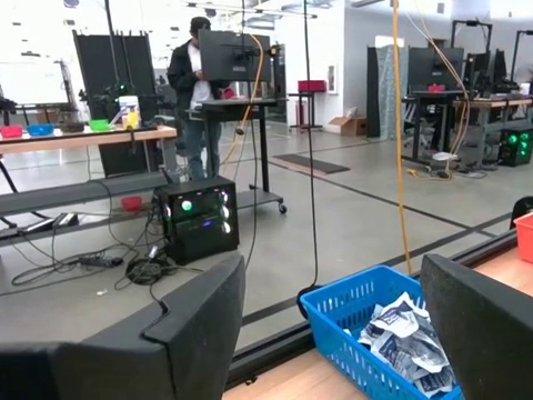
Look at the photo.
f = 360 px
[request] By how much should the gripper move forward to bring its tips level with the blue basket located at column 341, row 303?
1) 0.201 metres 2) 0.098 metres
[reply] 1)
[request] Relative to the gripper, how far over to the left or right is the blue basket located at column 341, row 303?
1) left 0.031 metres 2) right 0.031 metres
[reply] 2)
